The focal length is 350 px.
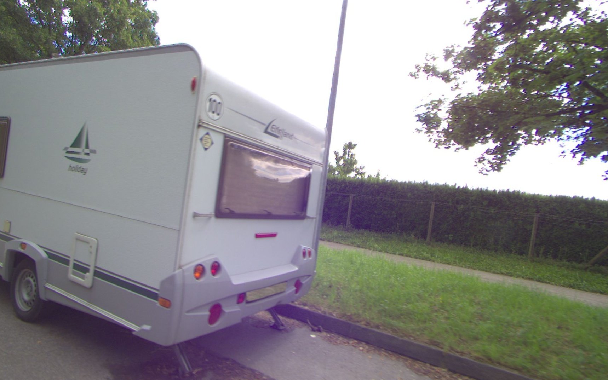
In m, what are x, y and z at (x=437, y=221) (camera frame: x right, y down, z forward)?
(5.10, 1.16, 13.39)

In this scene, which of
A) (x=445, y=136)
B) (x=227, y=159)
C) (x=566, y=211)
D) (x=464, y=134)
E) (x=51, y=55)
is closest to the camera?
(x=227, y=159)

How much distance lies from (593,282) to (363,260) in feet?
26.1

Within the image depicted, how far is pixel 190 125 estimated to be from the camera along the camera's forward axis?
2415mm

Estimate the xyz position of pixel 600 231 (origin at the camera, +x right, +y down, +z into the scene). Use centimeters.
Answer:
(935, 127, 1115)

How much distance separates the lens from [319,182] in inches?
163

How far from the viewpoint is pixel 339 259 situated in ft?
21.9

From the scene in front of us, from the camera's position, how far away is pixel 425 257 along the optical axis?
11901 millimetres

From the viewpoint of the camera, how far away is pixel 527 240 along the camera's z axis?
12.0 metres

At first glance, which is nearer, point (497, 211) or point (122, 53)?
point (122, 53)

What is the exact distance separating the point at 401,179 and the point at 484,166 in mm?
6378

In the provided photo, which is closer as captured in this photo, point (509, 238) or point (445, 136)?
point (445, 136)

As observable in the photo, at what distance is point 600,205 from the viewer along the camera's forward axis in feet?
36.9

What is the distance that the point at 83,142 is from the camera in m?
2.95

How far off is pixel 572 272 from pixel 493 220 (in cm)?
266

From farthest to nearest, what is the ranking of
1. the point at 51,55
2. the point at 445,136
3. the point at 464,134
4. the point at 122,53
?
1. the point at 445,136
2. the point at 464,134
3. the point at 51,55
4. the point at 122,53

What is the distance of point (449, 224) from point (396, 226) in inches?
78.5

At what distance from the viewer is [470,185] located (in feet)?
43.0

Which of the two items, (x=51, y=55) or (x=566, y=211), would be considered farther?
(x=566, y=211)

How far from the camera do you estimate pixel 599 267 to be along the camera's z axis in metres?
10.8

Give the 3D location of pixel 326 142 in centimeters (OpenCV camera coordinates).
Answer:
(26, -54, 416)

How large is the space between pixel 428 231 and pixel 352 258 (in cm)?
739

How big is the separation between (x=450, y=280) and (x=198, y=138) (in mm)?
5450
